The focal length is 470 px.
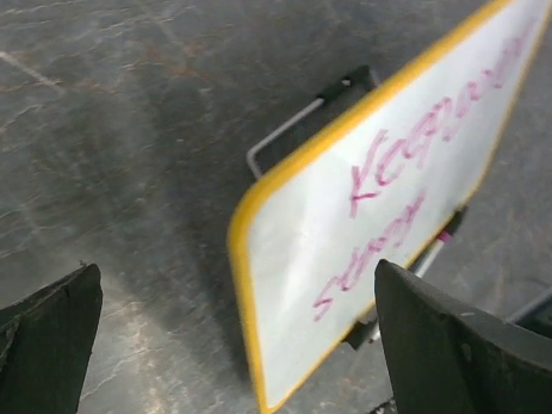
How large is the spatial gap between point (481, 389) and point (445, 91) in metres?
0.20

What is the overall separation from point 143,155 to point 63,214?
6.0 cm

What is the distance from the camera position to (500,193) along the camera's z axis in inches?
21.19

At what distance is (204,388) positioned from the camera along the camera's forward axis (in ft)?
1.00

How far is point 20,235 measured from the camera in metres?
0.24

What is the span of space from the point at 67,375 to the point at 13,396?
0.098 ft

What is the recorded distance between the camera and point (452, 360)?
10.0 cm

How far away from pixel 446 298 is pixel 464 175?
29.7 centimetres

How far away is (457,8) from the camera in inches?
19.48

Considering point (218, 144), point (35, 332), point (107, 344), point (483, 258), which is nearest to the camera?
point (35, 332)

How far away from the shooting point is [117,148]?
0.903 feet

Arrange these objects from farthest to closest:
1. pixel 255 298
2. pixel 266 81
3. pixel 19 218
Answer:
1. pixel 266 81
2. pixel 19 218
3. pixel 255 298

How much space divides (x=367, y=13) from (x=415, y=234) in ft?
0.65

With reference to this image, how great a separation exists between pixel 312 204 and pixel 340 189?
0.066 feet

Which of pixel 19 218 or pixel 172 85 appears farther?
pixel 172 85

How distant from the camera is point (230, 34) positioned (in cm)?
32.6

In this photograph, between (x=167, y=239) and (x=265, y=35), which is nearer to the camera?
(x=167, y=239)

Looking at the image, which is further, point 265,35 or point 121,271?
point 265,35

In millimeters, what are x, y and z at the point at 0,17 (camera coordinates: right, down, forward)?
(-146, -101, 239)

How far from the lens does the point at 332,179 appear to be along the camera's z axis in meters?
0.20

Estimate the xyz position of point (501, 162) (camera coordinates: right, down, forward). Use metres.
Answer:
(0.252, -0.049, 0.541)

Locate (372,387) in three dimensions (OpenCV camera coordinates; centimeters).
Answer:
(8.3, 15.5, 40.5)

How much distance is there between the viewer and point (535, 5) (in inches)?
11.94
